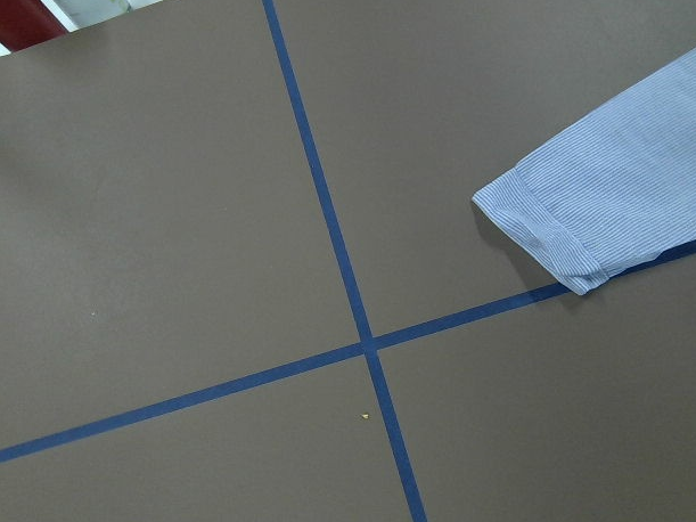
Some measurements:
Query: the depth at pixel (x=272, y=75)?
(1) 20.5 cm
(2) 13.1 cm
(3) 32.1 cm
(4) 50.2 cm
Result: (4) 50.2 cm
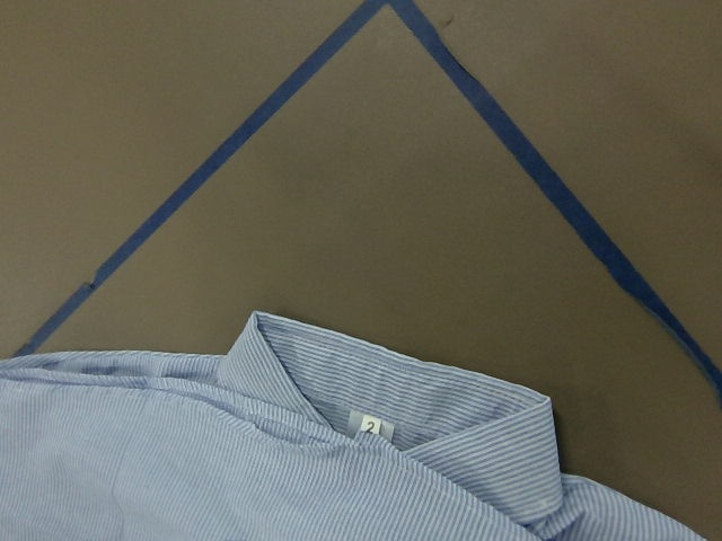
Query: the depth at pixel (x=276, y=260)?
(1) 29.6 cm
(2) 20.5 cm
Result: (1) 29.6 cm
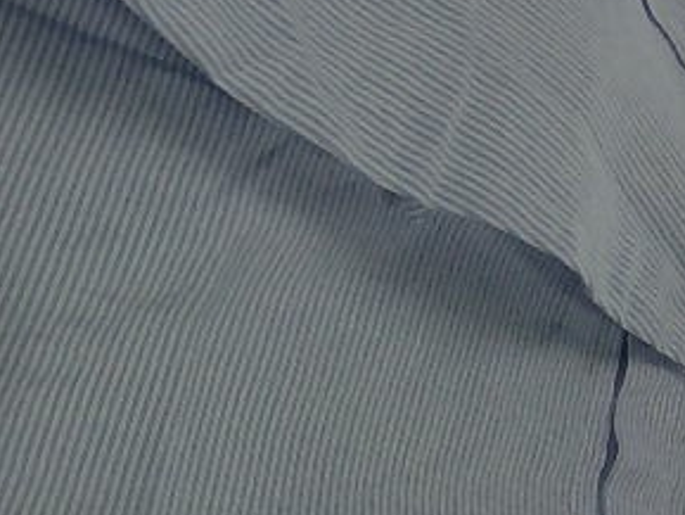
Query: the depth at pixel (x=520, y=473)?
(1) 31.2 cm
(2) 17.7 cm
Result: (1) 31.2 cm
